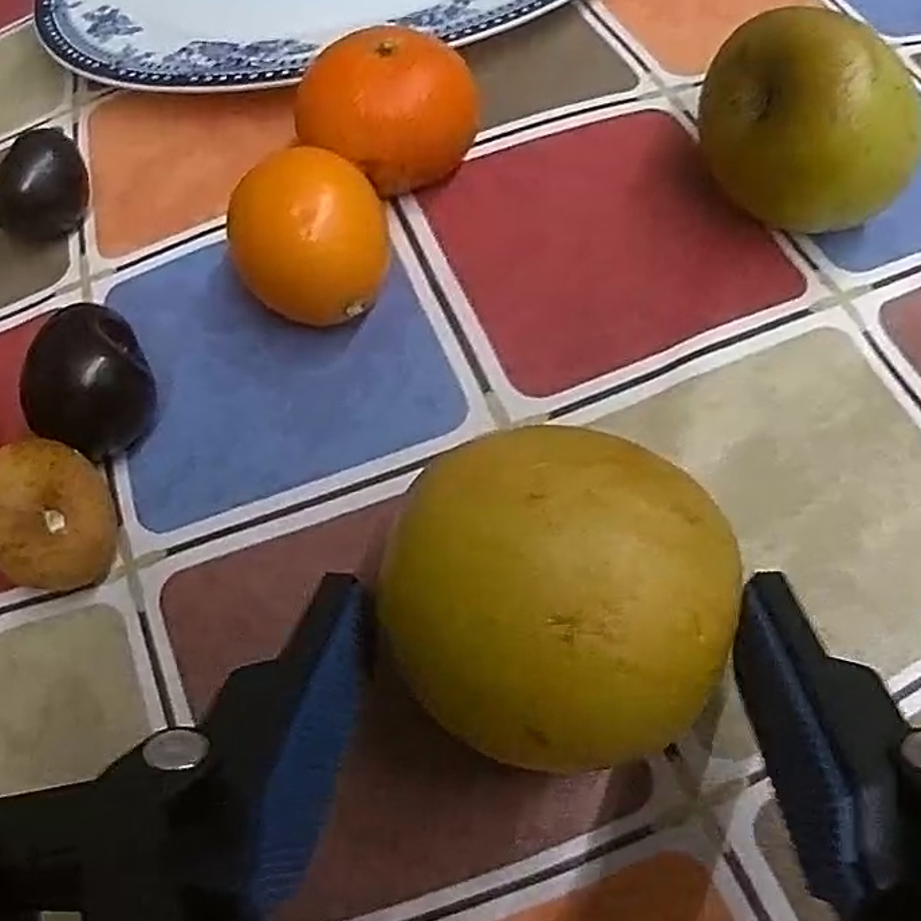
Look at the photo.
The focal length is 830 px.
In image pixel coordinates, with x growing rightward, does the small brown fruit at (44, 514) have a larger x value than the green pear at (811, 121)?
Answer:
no
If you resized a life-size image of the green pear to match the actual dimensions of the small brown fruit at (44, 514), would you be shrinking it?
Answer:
yes
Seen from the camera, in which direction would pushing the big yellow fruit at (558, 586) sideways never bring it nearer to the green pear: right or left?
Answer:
left
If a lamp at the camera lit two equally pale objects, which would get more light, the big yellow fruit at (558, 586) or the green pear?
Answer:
the big yellow fruit
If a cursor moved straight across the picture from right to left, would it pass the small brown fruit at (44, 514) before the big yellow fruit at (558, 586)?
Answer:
no
